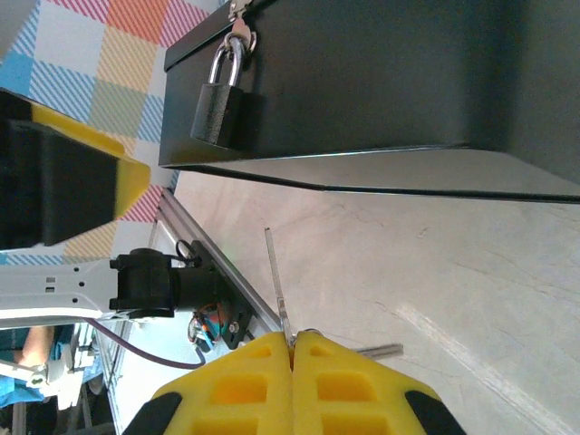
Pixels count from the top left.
Q1. Given pixel (277, 410) and pixel (349, 304), return the one closer to the camera.
A1. pixel (277, 410)

Q2. Given pixel (101, 96) and pixel (33, 241), return the one closer to the camera.
A2. pixel (33, 241)

Q3. Given pixel (445, 328) and pixel (86, 29), return the one closer to the camera.
A3. pixel (445, 328)

Q4. So how far away from us is pixel (235, 101) in this picture?
A4. about 0.167m

Q5. Checking: how far is pixel (33, 241) from pixel (235, 101)?
A5. about 0.126m

Q6. Measure how far pixel (86, 29) and pixel (349, 304) are from each other.
A6. about 0.596m

